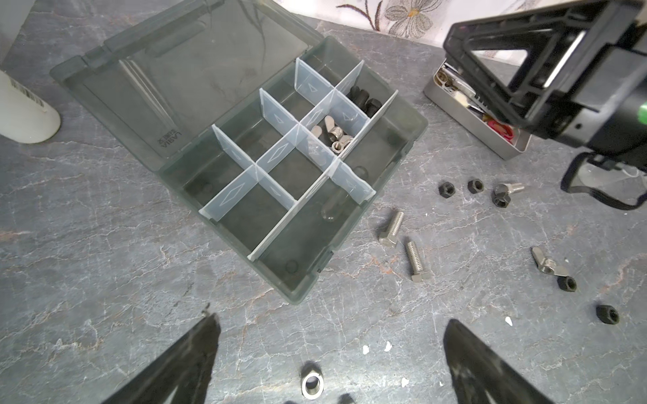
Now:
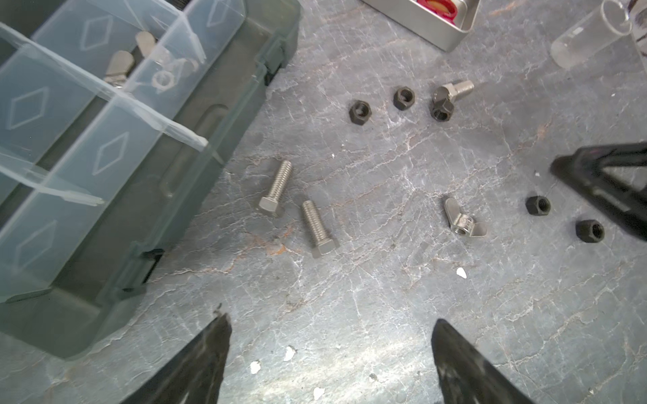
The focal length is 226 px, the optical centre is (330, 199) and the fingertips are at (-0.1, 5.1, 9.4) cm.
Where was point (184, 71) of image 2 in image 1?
[351, 146]
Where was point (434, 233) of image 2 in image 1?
[490, 286]
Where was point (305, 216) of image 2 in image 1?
[409, 252]
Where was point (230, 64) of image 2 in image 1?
[368, 144]
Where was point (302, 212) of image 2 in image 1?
[406, 248]
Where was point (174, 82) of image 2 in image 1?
[346, 152]
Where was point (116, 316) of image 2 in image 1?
[312, 285]
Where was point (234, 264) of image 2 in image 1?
[359, 273]
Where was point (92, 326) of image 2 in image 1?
[303, 287]
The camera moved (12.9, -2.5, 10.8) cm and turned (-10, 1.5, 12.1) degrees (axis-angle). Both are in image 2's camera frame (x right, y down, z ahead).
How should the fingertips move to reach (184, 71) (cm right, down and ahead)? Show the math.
In image 1: (351, 146)
Lens distortion: small
With the camera's turn undone = (351, 146) rotated by (10, -1.5, -12.1) degrees = (330, 100)
Parallax in x = 330 - 184 = 146 px
Pixels from centre = 330 - 330 = 0 px
Depth = (focal length * move right - pixels from centre * move ahead) / parallax = (226 * 12.9 - 0 * 10.8) / 146 = (2915.4 - 0) / 146 = 2915.4 / 146 = 20.0 cm
Right of the camera: about -13.0 cm
Down from the camera: about -10.6 cm
From the fingertips = (right, down, depth) - fingertips = (-13.0, -10.6, 20.0) - (-0.1, 5.1, 9.4) = (-12.9, -15.7, 10.6) cm
Between the fingers? no
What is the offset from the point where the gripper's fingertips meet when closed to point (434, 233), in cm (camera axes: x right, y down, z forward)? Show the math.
In image 1: (490, 286)
Lens distortion: small
With the camera's turn undone = (490, 286) rotated by (10, -1.5, -12.1) degrees = (485, 210)
Parallax in x = 485 - 434 = 51 px
Pixels from centre = 485 - 330 = 155 px
Depth = (focal length * move right - pixels from centre * move ahead) / parallax = (226 * 12.9 - 155 * 10.8) / 51 = (2915.4 - 1674) / 51 = 1241.4 / 51 = 24.3 cm
Right of the camera: about 11.1 cm
Down from the camera: about 3.5 cm
From the fingertips = (right, down, depth) - fingertips = (11.1, 3.5, 24.3) - (-0.1, 5.1, 9.4) = (11.2, -1.6, 14.9) cm
Between the fingers? no
